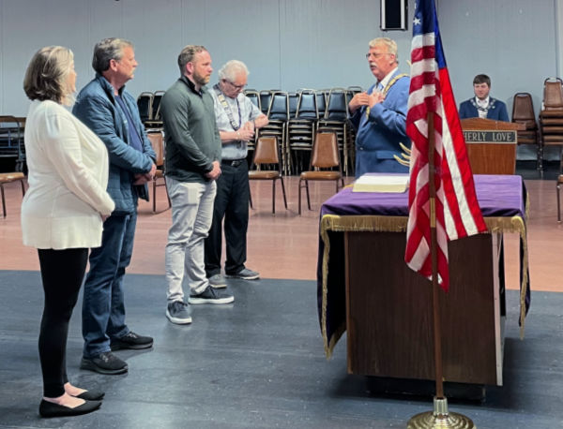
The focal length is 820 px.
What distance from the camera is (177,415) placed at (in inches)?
128

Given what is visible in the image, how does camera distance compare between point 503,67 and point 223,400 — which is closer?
point 223,400

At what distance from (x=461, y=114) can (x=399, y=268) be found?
6.94m

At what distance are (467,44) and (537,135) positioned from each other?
191 cm

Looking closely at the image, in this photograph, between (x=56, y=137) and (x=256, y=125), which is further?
(x=256, y=125)

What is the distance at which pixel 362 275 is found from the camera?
3.39m

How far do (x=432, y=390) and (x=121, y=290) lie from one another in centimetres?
160

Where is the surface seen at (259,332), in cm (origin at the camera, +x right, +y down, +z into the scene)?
(-12, 63, 439)

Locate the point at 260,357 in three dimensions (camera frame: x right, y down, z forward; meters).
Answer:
(-0.10, 0.69, 3.95)

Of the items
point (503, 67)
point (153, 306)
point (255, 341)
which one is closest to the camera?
point (255, 341)

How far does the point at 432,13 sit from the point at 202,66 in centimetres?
203

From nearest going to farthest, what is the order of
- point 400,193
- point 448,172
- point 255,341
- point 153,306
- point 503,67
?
point 448,172
point 400,193
point 255,341
point 153,306
point 503,67

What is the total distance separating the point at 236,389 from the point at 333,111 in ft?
33.2

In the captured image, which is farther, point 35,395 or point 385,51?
point 385,51

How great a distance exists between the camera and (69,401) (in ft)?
10.8

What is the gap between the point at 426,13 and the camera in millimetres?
2934

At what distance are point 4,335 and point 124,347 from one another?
0.74m

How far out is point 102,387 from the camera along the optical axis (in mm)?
3594

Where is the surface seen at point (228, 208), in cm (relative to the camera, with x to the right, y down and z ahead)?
(-37, -4, 568)

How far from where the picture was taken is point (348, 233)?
340 cm

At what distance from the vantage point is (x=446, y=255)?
3.00m

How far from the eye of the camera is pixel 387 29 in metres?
12.9

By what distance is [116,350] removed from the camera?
13.5 ft
